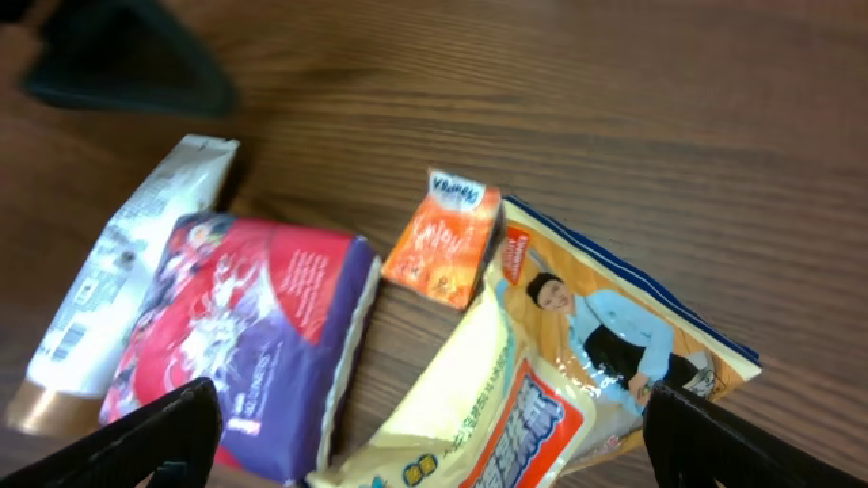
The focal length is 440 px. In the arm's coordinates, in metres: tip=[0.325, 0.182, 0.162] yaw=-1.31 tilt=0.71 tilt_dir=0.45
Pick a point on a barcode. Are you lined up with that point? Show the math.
Barcode: at (73, 334)
Going straight down, the gripper lands at: (475, 381)
Error right in the picture ≈ -0.244 m
Error up in the picture ≈ 0.024 m
Picture right, in the arm's axes = (cos(yaw), sin(yaw)) = (cos(-1.31), sin(-1.31)) = (0.258, -0.966)
Picture up, in the arm's axes = (-sin(yaw), cos(yaw)) = (0.966, 0.258)
Move = error right × picture right + error up × picture up = -0.244 × (0.258, -0.966) + 0.024 × (0.966, 0.258) = (-0.040, 0.242) m
Goal = tip + move = (0.325, 0.182) + (-0.040, 0.242) = (0.285, 0.424) m
Distance to move = √((-0.040)² + 0.242²) = 0.245 m
Lined up (within 0.02 m)? 0.245 ≥ 0.02, so no
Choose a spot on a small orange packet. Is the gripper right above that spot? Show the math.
Small orange packet: at (436, 258)
Going straight down, the gripper lands at: (475, 381)
Error right in the picture ≈ -0.022 m
Error up in the picture ≈ 0.067 m
Picture right, in the arm's axes = (cos(yaw), sin(yaw)) = (cos(-1.31), sin(-1.31)) = (0.258, -0.966)
Picture up, in the arm's axes = (-sin(yaw), cos(yaw)) = (0.966, 0.258)
Move = error right × picture right + error up × picture up = -0.022 × (0.258, -0.966) + 0.067 × (0.966, 0.258) = (0.059, 0.039) m
Goal = tip + move = (0.325, 0.182) + (0.059, 0.039) = (0.384, 0.221) m
Distance to move = √(0.059² + 0.039²) = 0.071 m
Lined up (within 0.02 m)? 0.071 ≥ 0.02, so no
